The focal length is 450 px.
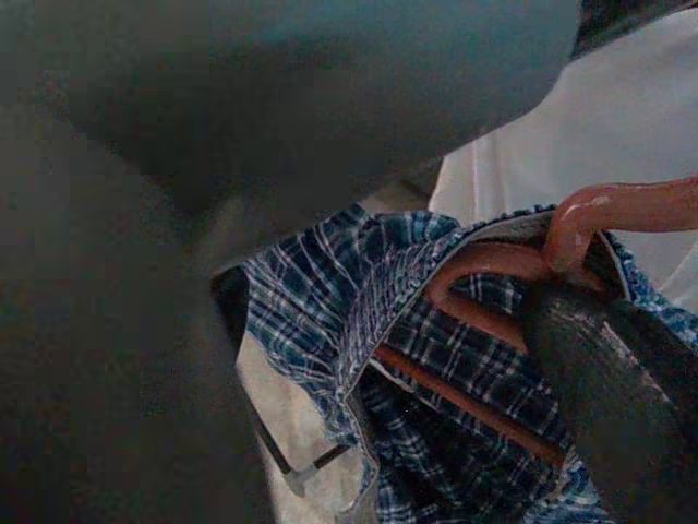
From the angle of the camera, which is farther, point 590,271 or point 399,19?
point 590,271

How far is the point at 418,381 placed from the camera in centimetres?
15.8

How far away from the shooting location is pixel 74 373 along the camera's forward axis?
0.039m

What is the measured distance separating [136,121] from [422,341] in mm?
123

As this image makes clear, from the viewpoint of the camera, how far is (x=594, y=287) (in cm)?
8.9

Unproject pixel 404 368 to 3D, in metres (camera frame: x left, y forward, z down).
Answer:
(-0.018, 0.158, 0.038)

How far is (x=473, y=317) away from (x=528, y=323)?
17mm

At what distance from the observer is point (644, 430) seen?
0.195ft

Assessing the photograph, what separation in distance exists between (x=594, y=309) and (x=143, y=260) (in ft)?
0.222

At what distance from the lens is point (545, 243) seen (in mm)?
86

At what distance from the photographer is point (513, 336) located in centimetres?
9.8

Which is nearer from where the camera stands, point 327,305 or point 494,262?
point 494,262

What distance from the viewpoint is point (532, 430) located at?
0.140 meters

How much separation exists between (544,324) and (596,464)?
0.080ft

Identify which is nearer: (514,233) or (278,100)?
(278,100)

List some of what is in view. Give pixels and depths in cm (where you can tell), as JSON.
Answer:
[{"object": "plaid fabric", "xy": [327, 295], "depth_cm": 15.1}, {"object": "pink hanger", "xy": [612, 207]}]

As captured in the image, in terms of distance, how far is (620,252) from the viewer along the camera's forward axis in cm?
9.0

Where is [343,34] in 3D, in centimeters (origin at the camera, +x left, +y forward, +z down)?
(0.1, 6.3, -3.2)
